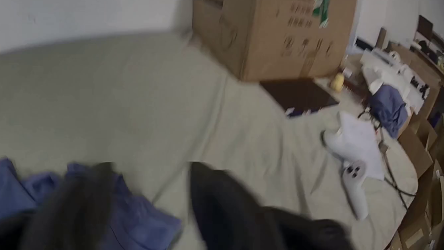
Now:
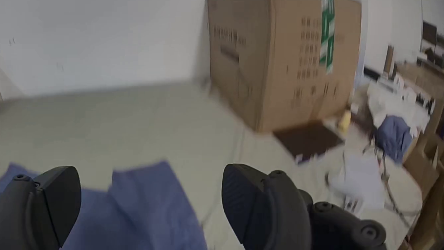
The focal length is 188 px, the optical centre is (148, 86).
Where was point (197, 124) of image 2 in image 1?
[174, 71]
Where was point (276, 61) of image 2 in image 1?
[264, 1]
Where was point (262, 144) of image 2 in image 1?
[247, 94]
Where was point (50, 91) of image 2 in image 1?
[22, 46]
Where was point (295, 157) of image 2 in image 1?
[285, 109]
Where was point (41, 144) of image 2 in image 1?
[5, 96]
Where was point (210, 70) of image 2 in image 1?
[192, 21]
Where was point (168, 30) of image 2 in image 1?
out of view
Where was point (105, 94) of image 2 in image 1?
[78, 44]
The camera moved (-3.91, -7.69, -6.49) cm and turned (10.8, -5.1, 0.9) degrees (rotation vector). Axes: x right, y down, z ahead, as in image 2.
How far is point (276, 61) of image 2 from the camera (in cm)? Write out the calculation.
In image 1: (264, 1)
Lens distortion: too large to triangulate
Depth by eye ≈ 47.4 cm
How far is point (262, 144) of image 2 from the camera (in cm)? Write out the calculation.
In image 1: (247, 94)
Lens distortion: too large to triangulate
Depth by eye ≈ 51.9 cm
